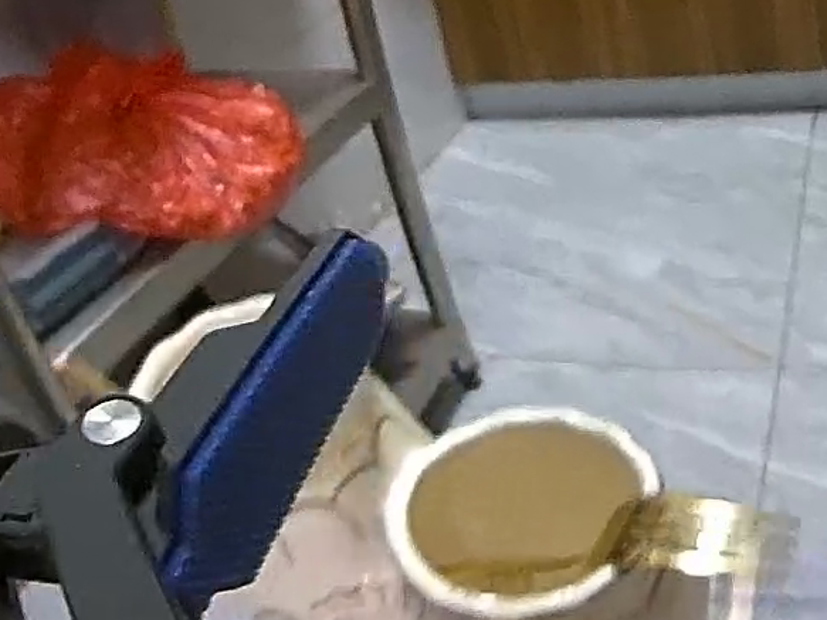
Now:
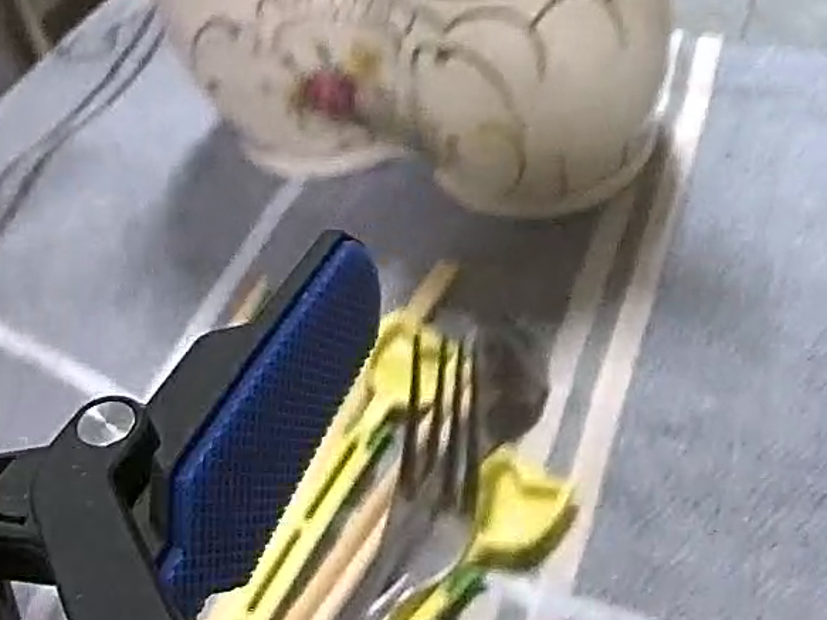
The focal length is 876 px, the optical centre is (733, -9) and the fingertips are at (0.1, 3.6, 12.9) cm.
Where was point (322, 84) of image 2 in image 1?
out of view
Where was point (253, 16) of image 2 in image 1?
[310, 612]
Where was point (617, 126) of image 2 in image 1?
out of view
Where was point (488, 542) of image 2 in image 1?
out of view
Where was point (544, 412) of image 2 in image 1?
out of view
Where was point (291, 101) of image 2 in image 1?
out of view
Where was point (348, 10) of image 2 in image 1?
[399, 616]
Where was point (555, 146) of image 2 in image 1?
out of view
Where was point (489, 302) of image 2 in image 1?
out of view
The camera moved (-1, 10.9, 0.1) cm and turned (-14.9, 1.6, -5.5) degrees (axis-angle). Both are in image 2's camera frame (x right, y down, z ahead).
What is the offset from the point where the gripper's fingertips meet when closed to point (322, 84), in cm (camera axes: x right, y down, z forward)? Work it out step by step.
Match in image 1: out of view, so can't triangulate
Depth by eye: about 23.6 cm
Right of the camera: about -12.1 cm
Down from the camera: about 2.7 cm
Offset = (right, down, depth) - fingertips = (-12.1, 2.7, 23.6) - (0.1, 3.6, 12.9) = (-12.2, -0.9, 10.7) cm
Between the fingers? no
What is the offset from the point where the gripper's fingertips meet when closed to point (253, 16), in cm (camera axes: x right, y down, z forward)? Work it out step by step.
Match in image 1: (310, 612)
Lens distortion: too large to triangulate
Depth by eye: about 21.9 cm
Right of the camera: about -13.5 cm
Down from the camera: about 0.7 cm
Offset = (right, down, depth) - fingertips = (-13.5, 0.7, 21.9) - (0.1, 3.6, 12.9) = (-13.6, -2.9, 9.0) cm
Between the fingers? no
